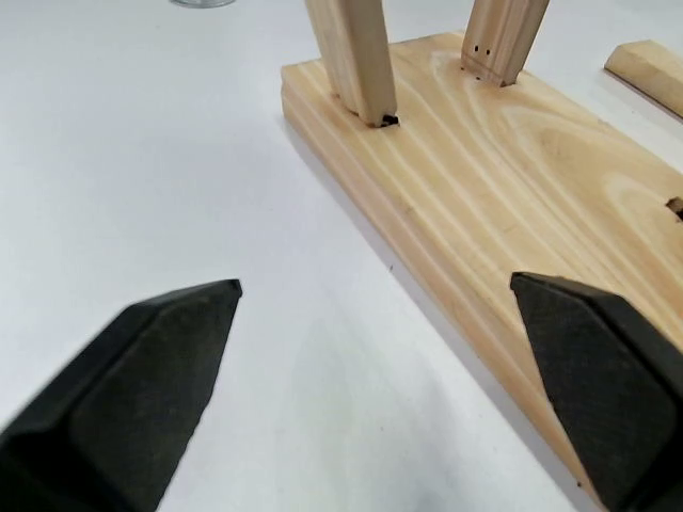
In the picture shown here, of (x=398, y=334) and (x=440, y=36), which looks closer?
(x=398, y=334)

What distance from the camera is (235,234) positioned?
6.45 inches

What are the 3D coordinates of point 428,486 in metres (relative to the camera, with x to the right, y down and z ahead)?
(0.026, 0.077, 0.115)

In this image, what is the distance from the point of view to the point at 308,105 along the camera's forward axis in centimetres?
19.4

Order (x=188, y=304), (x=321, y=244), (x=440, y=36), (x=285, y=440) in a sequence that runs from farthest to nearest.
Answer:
(x=440, y=36)
(x=321, y=244)
(x=285, y=440)
(x=188, y=304)

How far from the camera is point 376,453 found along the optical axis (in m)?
0.12

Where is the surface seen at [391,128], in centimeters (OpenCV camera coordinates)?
(2.1, -8.3, 18.7)

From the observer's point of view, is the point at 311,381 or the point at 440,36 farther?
the point at 440,36

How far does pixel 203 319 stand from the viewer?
79mm

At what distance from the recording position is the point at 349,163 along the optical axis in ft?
0.58

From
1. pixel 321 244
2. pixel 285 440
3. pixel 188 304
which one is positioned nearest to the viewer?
pixel 188 304

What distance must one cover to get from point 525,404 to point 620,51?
0.35 metres

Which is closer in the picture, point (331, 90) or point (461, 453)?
point (461, 453)

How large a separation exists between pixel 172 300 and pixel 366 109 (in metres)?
0.15

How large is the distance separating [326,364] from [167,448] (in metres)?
0.07

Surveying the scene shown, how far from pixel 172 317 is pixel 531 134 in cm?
21.5

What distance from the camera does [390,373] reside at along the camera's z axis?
133mm

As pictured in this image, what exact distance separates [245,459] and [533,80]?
28.8 cm

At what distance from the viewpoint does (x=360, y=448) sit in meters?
0.12

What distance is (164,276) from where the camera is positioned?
14.8cm

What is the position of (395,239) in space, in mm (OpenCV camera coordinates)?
(21, -17, 167)

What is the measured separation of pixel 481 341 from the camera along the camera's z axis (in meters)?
0.14
